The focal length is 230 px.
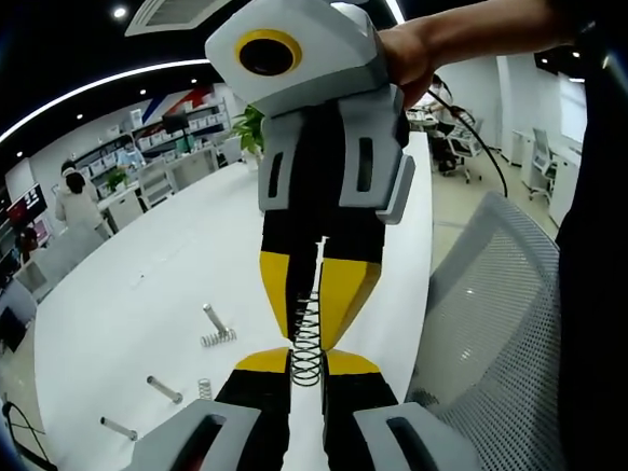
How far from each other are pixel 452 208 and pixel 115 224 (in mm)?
3898

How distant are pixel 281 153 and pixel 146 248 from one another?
679mm

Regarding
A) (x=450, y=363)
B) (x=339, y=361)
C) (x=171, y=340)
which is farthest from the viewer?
(x=171, y=340)

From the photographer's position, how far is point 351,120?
0.10 meters

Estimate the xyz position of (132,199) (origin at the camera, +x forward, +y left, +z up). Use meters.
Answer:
(2.142, 2.240, 0.470)

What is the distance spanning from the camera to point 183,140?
3459 millimetres

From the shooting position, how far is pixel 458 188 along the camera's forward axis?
8.333 ft

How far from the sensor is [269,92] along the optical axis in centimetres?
9.9

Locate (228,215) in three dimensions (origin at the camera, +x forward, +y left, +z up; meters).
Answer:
(0.650, 0.257, 0.063)

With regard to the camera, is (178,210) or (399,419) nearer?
(399,419)

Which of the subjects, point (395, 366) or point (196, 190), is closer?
point (395, 366)

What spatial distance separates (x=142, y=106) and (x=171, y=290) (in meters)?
6.46

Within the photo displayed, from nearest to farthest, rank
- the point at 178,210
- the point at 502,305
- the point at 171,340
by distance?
the point at 502,305
the point at 171,340
the point at 178,210

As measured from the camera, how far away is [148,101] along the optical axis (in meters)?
4.02

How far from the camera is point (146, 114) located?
4.11 meters

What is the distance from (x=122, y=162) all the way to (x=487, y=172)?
20.421ft

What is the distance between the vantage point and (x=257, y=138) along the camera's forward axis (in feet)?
2.48

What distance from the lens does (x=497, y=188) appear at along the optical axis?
2.40 metres

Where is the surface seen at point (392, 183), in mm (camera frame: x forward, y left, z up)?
(90, -33, 22)

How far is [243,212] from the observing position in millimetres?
642

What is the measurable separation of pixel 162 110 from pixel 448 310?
271.97 inches

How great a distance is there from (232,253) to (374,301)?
309 mm

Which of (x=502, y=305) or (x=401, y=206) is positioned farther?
(x=502, y=305)
